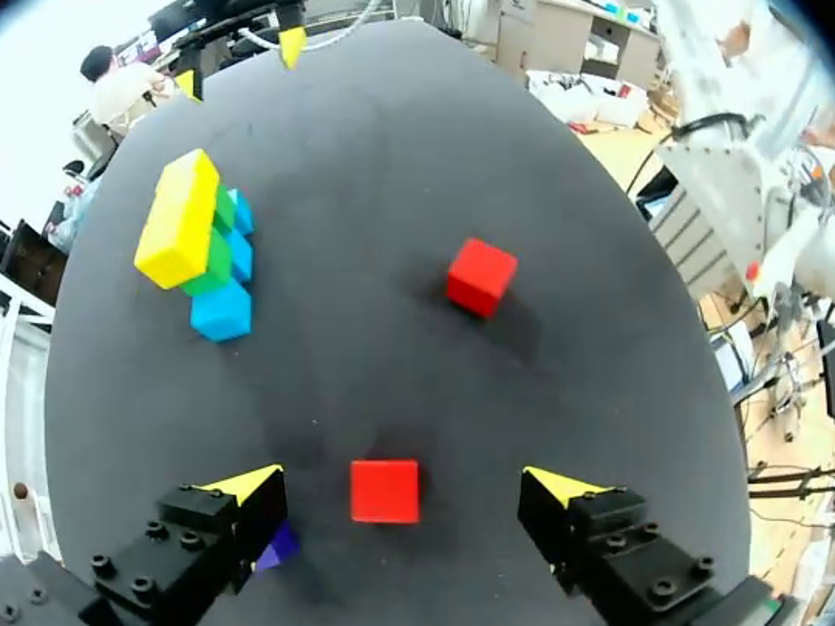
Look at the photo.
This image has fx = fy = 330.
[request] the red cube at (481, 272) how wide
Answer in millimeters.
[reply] 32 mm
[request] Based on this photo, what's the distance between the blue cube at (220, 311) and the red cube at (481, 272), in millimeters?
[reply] 158 mm
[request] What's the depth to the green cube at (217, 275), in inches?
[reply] 6.7 in
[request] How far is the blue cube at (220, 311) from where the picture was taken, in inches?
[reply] 7.1 in
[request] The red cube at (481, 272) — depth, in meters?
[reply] 0.172 m
